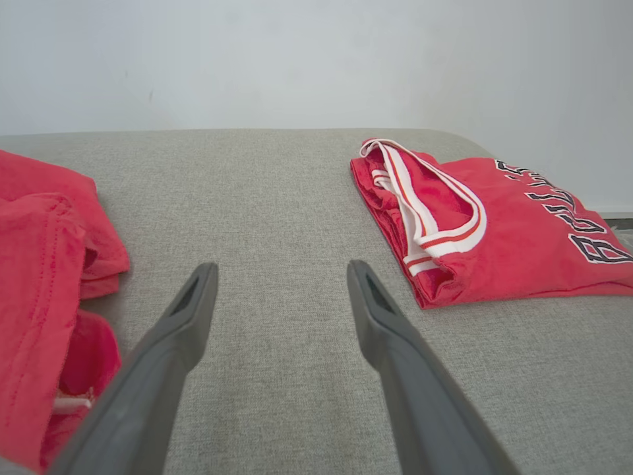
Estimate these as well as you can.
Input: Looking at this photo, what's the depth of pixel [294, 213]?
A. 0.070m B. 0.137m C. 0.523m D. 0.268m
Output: D
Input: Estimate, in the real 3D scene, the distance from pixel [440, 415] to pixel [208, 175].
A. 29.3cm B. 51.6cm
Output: A
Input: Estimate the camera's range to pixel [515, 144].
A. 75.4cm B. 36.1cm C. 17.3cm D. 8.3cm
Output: A
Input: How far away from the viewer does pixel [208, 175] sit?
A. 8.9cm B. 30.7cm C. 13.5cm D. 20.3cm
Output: B
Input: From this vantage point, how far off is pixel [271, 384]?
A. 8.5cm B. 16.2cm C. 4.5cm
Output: B
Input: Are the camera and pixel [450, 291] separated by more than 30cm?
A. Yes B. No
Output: B
